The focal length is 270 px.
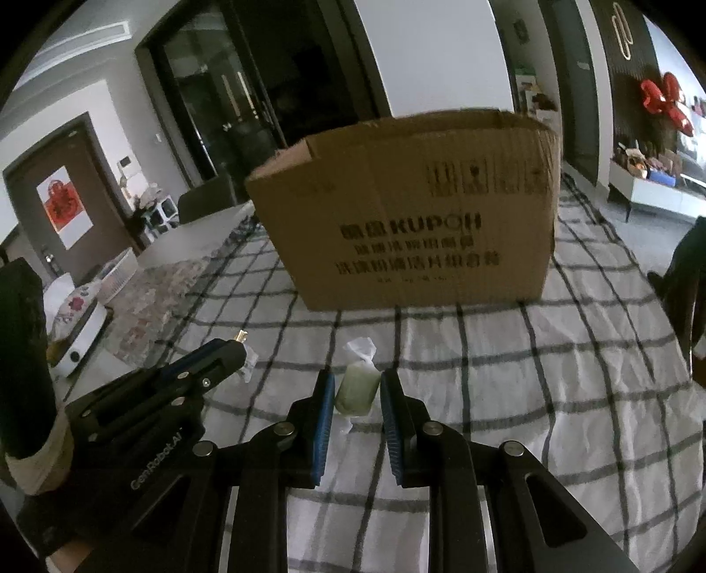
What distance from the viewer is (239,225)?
1.906ft

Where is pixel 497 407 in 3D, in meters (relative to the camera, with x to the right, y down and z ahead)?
(0.095, 0.070, 0.158)

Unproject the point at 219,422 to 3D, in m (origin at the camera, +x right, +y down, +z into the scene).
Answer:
(-0.126, 0.108, 0.207)

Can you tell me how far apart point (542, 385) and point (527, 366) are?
0.063ft

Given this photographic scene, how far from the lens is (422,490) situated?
13.3 cm

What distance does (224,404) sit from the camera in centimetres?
22.1

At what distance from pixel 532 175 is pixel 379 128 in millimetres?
183

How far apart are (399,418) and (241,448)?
50mm

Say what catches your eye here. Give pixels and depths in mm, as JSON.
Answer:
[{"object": "green candy", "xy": [356, 390], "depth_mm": 108}]

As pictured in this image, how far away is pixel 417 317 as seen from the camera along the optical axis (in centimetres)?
23.6

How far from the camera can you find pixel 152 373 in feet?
0.41

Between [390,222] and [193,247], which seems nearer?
[390,222]

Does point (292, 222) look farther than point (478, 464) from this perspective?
Yes

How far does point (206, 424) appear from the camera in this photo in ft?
0.68

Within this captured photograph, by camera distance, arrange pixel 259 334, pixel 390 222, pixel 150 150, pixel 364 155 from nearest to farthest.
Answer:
pixel 364 155
pixel 390 222
pixel 259 334
pixel 150 150

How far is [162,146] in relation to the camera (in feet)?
4.58

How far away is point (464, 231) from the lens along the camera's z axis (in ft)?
0.57

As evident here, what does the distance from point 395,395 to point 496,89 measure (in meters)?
1.37
